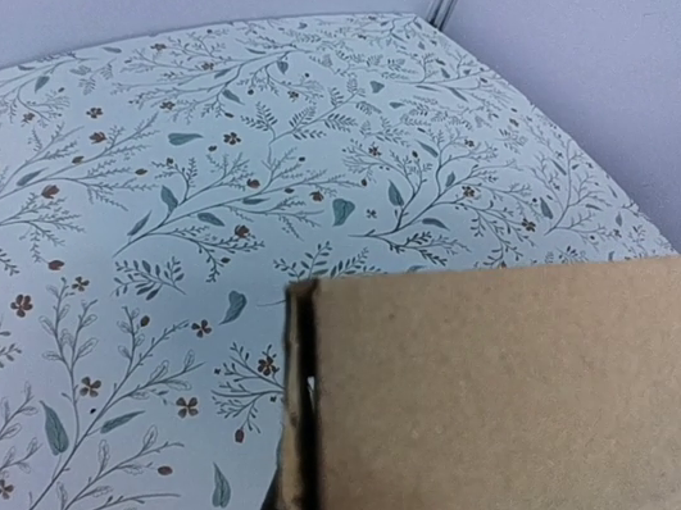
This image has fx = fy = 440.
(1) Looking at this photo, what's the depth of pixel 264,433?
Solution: about 0.247 m
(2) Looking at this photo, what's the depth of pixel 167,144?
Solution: about 0.363 m
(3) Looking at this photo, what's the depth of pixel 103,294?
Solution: about 0.267 m
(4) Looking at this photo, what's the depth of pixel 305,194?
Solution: about 0.373 m
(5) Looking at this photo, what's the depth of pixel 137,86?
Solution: about 0.400 m
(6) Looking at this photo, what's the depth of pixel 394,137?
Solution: about 0.457 m
